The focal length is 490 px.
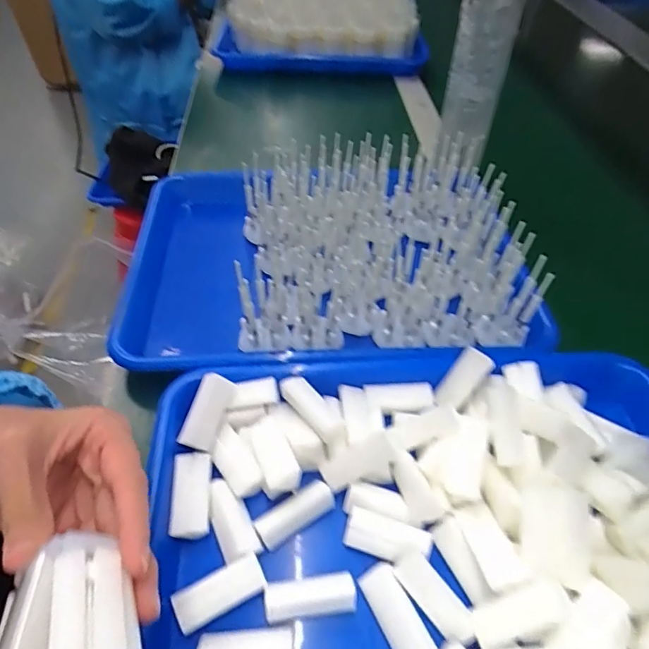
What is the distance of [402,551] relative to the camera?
0.867 ft

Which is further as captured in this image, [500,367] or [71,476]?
[500,367]

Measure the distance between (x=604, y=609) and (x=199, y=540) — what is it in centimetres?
20.5

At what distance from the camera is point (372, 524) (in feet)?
0.892

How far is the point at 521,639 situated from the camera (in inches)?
8.79

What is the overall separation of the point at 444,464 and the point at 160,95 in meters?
1.079

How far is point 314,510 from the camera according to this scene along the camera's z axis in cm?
28.3

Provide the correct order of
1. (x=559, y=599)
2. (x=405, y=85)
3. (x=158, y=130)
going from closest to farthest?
(x=559, y=599), (x=405, y=85), (x=158, y=130)

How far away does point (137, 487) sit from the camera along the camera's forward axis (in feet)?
0.708

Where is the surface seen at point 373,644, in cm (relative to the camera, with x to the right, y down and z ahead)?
(2.4, 15.9, 24.4)

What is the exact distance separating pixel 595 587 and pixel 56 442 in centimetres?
26.0

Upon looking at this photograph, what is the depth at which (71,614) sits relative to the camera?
0.164 m

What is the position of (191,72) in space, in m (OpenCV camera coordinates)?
(-0.277, -0.526, 1.021)

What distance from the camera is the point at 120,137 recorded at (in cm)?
103.3

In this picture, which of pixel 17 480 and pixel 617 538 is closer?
pixel 17 480

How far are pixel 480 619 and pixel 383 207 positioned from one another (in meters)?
0.358

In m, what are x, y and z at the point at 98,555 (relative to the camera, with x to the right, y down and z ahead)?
(-0.085, 0.087, 0.184)

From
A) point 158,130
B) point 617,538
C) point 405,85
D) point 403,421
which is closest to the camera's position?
point 617,538

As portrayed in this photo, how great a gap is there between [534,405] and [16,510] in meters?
0.267

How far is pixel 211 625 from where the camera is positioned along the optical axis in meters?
0.244

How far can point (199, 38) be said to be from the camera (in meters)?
1.120

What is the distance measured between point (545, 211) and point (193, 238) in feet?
3.476

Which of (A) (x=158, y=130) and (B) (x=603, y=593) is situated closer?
(B) (x=603, y=593)
